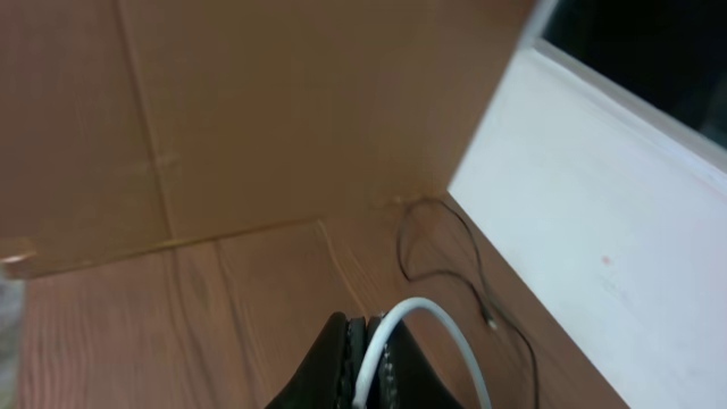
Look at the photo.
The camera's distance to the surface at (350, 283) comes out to 0.661m.
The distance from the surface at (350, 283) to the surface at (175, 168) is 0.340m.
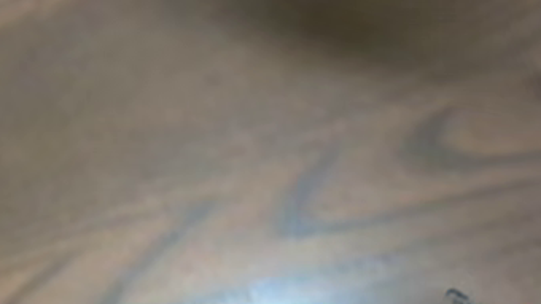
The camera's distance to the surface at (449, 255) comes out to 0.329m.
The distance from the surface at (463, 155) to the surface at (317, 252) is 0.106m.
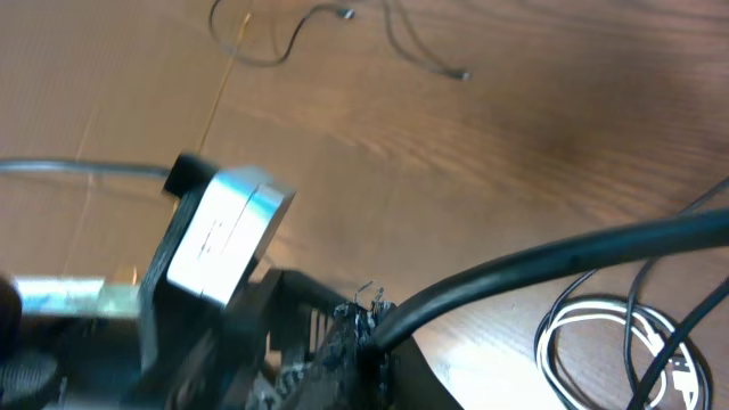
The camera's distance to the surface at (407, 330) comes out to 0.079m.
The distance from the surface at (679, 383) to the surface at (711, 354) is 0.034m.
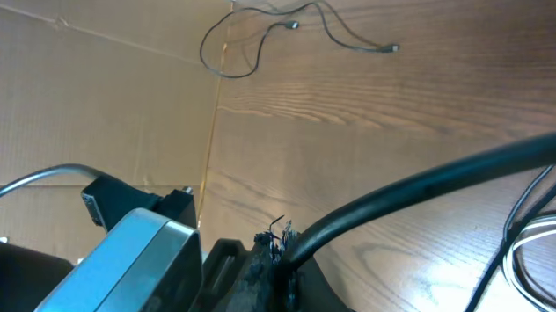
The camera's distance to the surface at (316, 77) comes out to 0.596m.
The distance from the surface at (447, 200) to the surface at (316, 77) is 0.340m.
